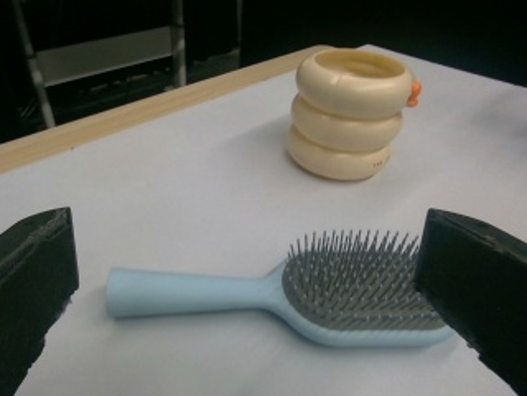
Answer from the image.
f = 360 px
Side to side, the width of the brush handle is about 0.023m.
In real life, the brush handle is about 0.099m long.
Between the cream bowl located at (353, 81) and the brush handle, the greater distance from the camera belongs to the cream bowl.
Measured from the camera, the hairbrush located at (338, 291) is 0.216m away.
